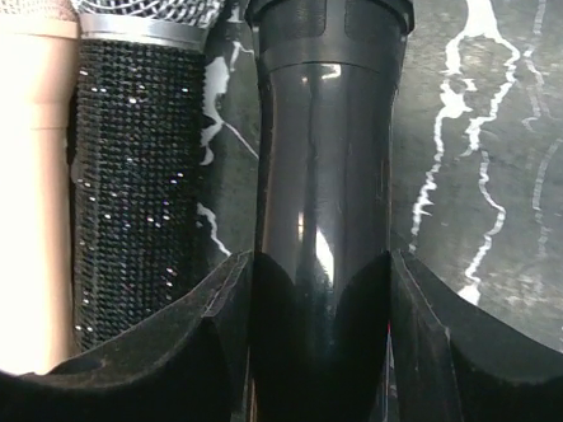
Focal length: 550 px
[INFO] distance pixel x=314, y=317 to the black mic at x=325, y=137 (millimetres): 43
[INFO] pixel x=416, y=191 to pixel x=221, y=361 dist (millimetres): 119
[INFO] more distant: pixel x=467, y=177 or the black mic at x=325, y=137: pixel x=467, y=177
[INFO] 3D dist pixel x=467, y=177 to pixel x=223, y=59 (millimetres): 97
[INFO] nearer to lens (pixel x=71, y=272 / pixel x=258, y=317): pixel x=258, y=317
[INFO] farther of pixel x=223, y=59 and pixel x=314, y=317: pixel x=223, y=59
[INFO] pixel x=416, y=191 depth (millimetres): 194
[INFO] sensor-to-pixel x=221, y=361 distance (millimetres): 96
